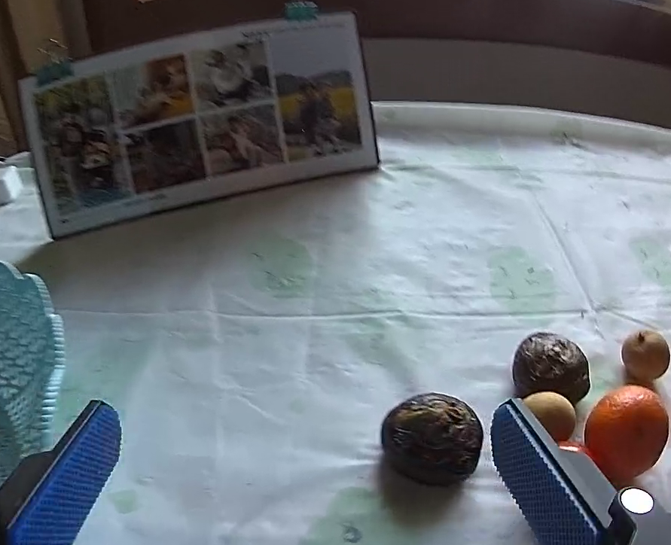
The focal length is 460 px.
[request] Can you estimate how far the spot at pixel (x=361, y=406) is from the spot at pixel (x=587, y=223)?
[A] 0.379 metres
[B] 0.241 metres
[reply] B
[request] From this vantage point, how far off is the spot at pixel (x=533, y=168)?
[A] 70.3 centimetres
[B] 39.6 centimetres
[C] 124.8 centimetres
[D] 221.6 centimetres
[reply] B
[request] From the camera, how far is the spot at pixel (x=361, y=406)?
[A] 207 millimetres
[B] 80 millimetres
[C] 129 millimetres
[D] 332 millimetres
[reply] A
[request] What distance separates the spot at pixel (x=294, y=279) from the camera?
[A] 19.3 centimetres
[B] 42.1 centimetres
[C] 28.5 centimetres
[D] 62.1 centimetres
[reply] C
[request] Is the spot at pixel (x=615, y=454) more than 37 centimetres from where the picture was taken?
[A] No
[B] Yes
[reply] A
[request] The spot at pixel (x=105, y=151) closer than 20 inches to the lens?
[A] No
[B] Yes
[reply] B
